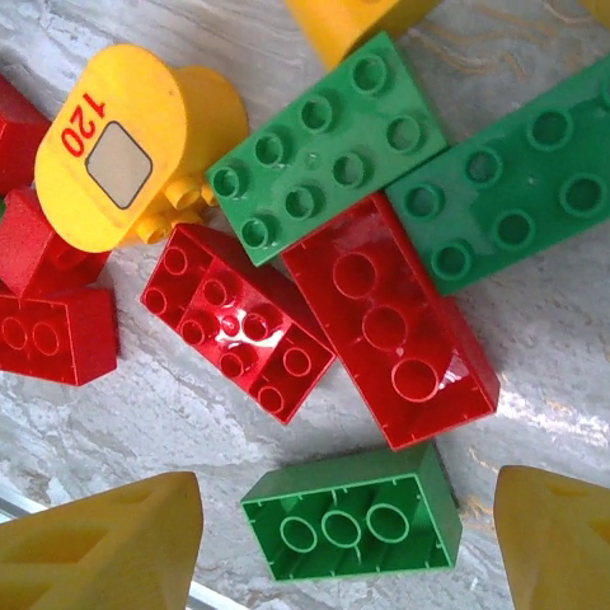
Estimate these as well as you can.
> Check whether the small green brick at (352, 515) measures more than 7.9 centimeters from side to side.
No
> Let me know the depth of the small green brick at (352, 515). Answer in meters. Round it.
0.15 meters
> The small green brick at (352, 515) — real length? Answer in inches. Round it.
3 inches
